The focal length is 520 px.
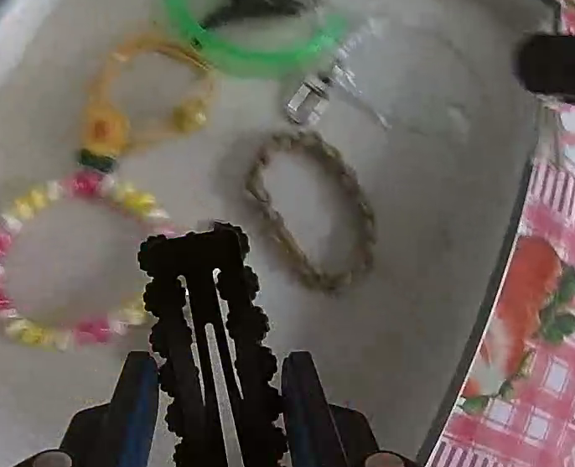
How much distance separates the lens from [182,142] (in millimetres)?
192

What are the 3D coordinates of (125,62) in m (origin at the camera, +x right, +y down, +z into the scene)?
(-0.063, -0.068, 0.191)

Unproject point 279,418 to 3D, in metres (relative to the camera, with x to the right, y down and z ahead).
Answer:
(-0.001, 0.047, 0.125)

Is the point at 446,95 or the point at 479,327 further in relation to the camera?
the point at 446,95

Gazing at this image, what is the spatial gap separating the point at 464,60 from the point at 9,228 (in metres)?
0.215

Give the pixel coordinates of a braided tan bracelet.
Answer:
(312, 210)

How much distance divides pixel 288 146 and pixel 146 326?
88mm

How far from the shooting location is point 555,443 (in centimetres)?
22.1

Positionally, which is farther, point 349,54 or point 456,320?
point 349,54

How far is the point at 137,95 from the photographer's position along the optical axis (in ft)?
0.624

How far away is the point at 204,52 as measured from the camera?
7.57 inches

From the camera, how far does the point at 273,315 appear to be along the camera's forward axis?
0.625 feet

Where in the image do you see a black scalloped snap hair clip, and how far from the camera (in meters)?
[215, 383], 0.124 meters

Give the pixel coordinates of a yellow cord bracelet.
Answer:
(148, 97)

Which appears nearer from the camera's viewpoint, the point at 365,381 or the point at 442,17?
the point at 365,381

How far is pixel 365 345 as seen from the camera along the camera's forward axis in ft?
0.650

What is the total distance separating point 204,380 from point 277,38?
147mm

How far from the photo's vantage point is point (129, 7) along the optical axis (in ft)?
0.645

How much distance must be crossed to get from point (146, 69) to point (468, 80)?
0.149 m

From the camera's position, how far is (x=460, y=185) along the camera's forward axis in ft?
0.724
